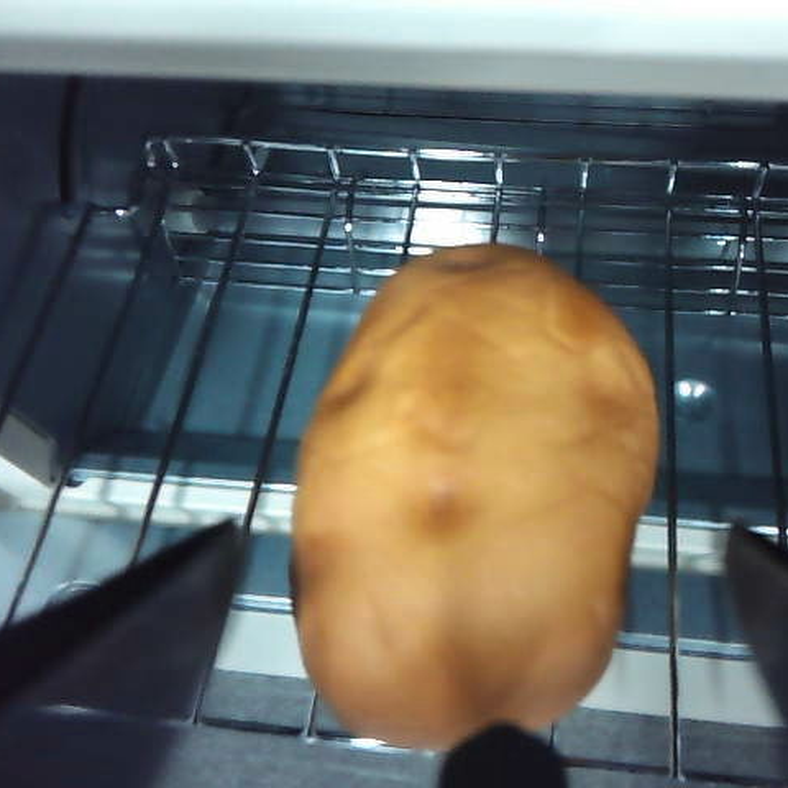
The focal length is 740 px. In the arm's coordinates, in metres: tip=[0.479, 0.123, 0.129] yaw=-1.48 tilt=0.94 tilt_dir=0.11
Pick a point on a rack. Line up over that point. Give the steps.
Rack: pixel (498, 214)
Spot straight below the gripper: (493, 534)
Error right in the image ≈ -0.001 m
Error up in the image ≈ 0.149 m
Image right, in the arm's axes = (cos(yaw), sin(yaw)) = (cos(-1.48), sin(-1.48)) = (0.091, -0.996)
Image up, in the arm's axes = (-sin(yaw), cos(yaw)) = (0.996, 0.091)
Move = error right × image right + error up × image up = -0.001 × (0.091, -0.996) + 0.149 × (0.996, 0.091) = (0.148, 0.015) m
Goal = tip + move = (0.479, 0.123) + (0.148, 0.015) = (0.627, 0.138) m
Length of the move = √(0.148² + 0.015²) = 0.149 m
Lined up already (within 0.02 m)? 0.149 ≥ 0.02, so no
